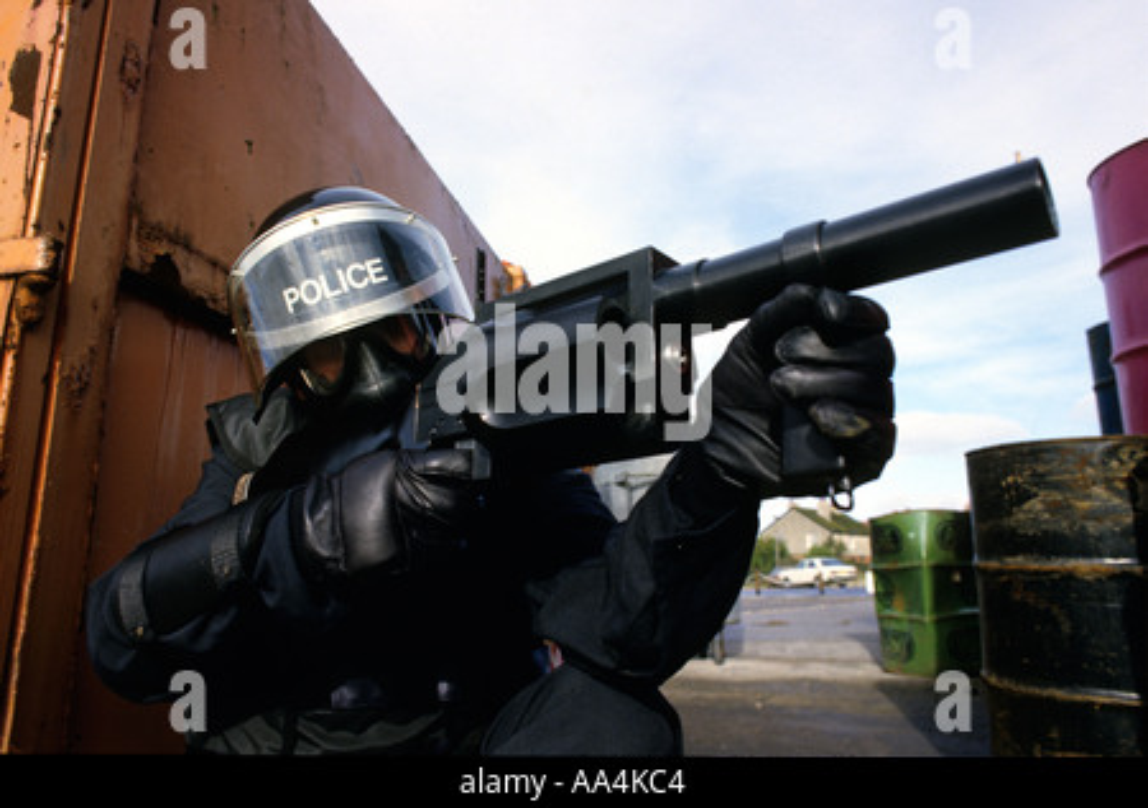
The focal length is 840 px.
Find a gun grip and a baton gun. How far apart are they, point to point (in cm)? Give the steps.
Gun grip: pixel (812, 457), depth ≈ 65.5 cm
Baton gun: pixel (656, 309), depth ≈ 75.2 cm
Difference in the image plane ≈ 16.9 cm
Depth difference = 75.2 − 65.5 = 9.7 cm
Distance = √(difference in the image plane² + depth difference²) = √(16.9² + 9.7²) = 19.5 cm
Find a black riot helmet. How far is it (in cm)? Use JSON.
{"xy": [343, 296], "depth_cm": 103.6}
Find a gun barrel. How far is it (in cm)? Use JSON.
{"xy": [871, 243], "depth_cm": 65.0}
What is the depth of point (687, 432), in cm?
74.4
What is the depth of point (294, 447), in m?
1.024
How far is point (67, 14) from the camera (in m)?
0.920
